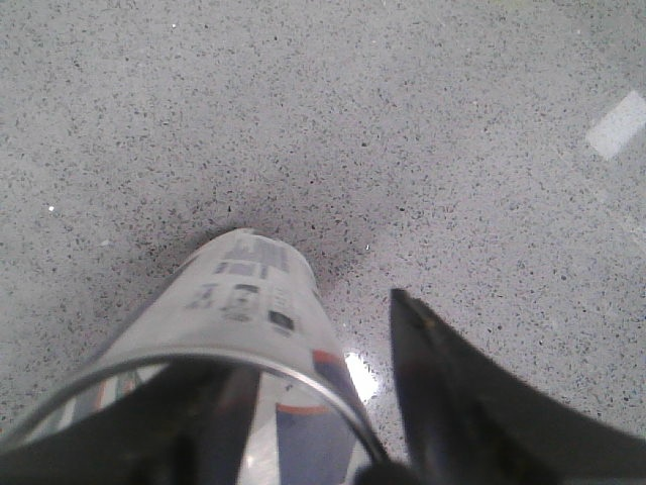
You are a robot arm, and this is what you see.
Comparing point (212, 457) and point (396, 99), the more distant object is point (396, 99).
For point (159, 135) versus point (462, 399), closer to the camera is point (462, 399).
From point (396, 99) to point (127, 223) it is 19.0cm.
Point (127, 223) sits 29.3cm from the camera.
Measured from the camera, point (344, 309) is 30.3cm away.
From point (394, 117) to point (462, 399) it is 26.9cm.
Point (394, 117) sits 33.4cm from the camera.
